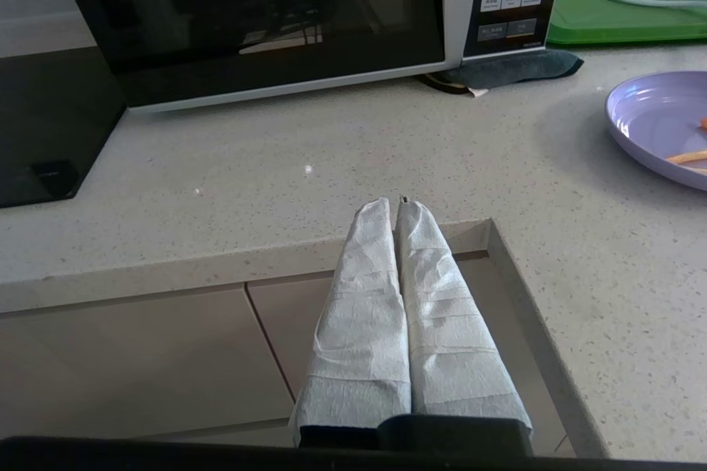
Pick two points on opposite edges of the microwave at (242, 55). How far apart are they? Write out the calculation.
Physical size ≈ 42.8 cm
Endpoints: (103, 55), (499, 55)
Apparent size = 499 − 103 = 396 px
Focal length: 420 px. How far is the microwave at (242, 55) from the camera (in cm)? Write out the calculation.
Depth = focal length × physical size / apparent size = 420 × 42.8 / 396 = 45.4 cm
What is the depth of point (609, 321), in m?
0.267
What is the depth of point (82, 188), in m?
0.428
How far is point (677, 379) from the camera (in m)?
0.237
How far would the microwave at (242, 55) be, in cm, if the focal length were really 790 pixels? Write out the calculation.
Depth = focal length × physical size / apparent size = 790 × 42.8 / 396 = 85.4 cm
